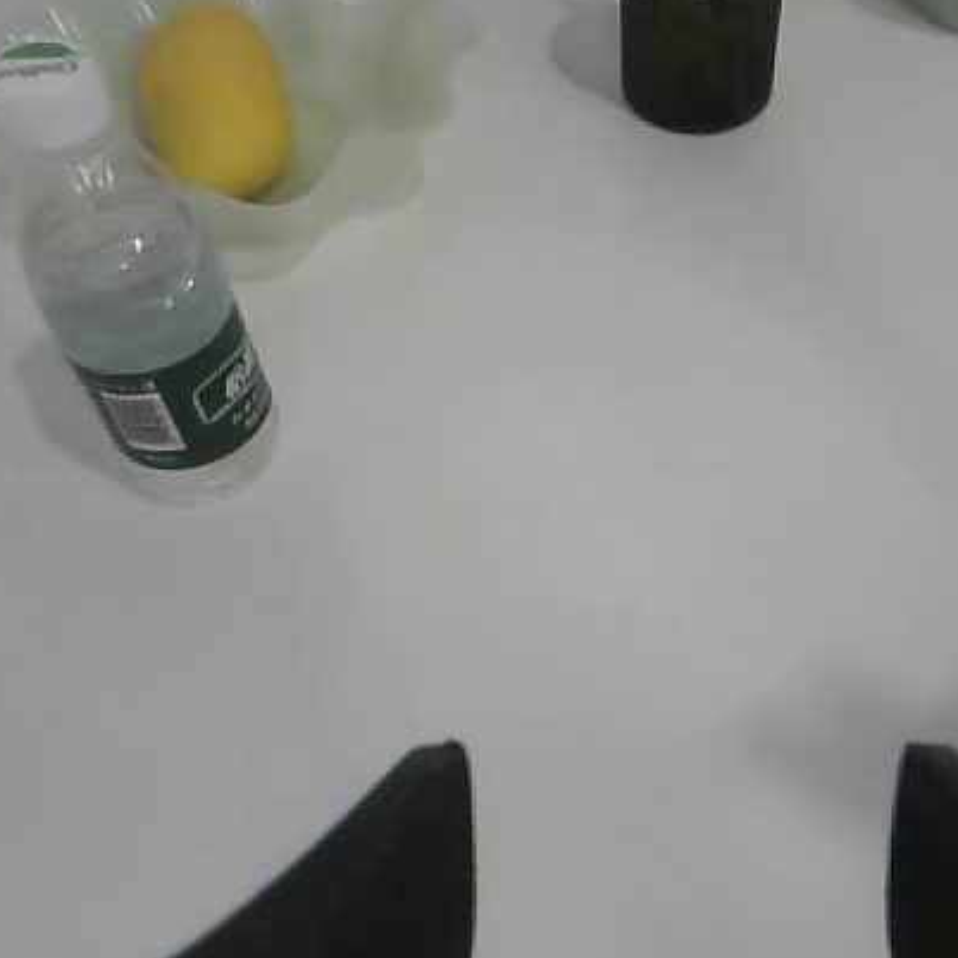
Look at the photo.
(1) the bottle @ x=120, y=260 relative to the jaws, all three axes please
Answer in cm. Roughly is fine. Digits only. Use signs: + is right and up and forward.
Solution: (-17, 2, 27)
